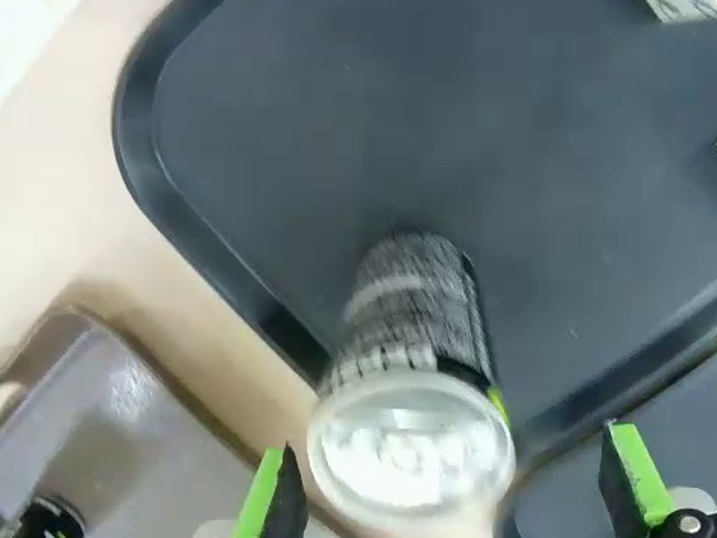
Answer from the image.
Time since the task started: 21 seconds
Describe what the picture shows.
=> A cylindrical container with a pale, shiny round end and a dark patterned side is seen between two green-and-black gripper fingers, above a pale surface with dark and brownish-grey trays.
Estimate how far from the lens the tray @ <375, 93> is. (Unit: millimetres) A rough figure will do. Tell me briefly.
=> About 207mm from the camera.
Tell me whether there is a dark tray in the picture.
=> Yes, there is a dark tray in the picture.
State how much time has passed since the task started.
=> 21 seconds have passed since the task started.
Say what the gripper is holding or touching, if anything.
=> The gripper doesn't clearly hold anything, though a cylindrical container is between its open fingers.
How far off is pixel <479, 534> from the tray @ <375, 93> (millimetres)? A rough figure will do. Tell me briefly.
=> Around 252mm, point to point.
